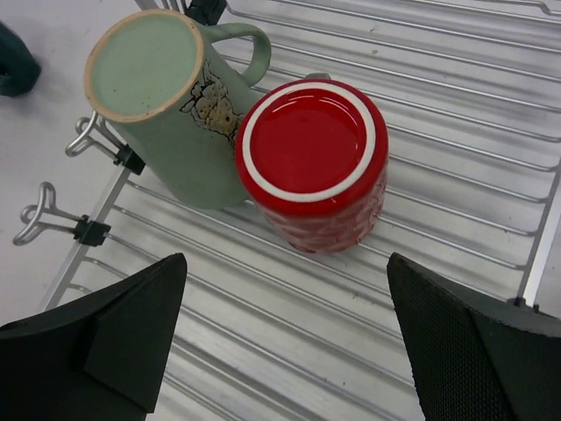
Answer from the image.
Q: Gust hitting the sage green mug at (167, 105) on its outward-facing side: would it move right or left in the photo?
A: Right
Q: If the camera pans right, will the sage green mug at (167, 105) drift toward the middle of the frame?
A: No
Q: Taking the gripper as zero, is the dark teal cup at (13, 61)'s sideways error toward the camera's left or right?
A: Left
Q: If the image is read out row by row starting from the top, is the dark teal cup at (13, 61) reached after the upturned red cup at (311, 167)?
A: No
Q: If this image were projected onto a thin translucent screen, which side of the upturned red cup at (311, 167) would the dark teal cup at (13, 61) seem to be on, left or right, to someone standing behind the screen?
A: Right
